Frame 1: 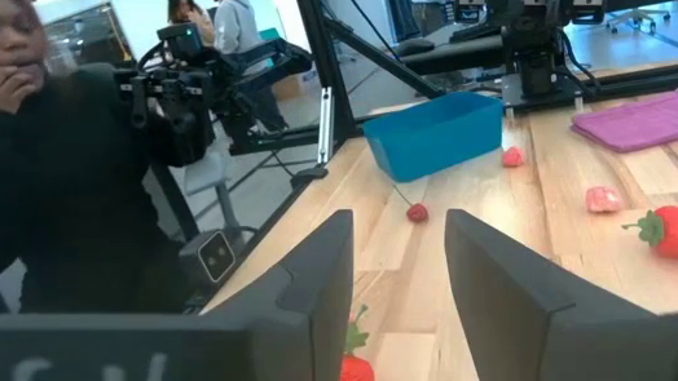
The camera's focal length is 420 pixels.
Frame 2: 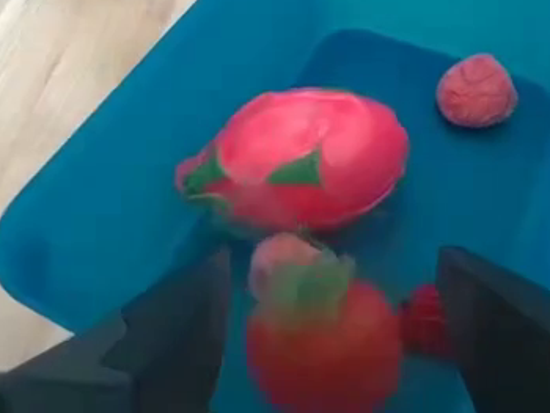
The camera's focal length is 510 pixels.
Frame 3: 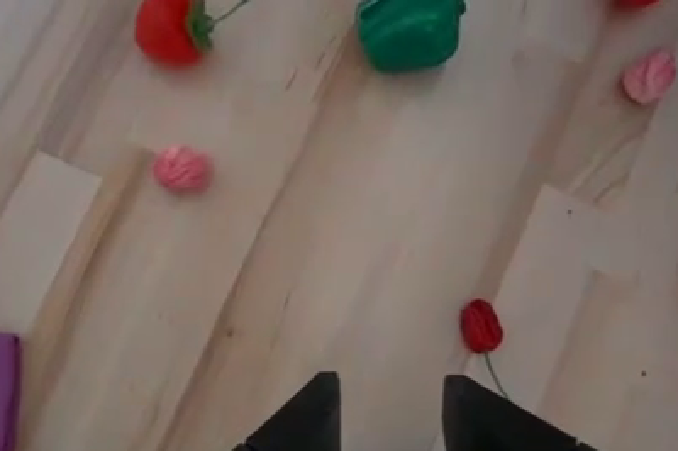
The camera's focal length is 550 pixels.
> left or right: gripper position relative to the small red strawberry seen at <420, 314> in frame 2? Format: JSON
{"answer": "left"}
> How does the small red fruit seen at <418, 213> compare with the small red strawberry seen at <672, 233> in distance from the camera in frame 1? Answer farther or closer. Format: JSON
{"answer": "farther"}
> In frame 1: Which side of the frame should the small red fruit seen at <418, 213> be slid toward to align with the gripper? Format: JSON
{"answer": "left"}
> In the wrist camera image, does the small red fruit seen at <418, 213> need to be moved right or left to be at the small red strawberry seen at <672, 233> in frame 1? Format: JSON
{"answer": "right"}
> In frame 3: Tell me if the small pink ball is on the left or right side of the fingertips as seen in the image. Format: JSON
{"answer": "left"}
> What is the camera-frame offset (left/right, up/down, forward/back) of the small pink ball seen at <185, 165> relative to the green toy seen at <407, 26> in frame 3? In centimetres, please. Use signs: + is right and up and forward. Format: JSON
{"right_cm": -12.0, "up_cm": -7.3, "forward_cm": 0.7}
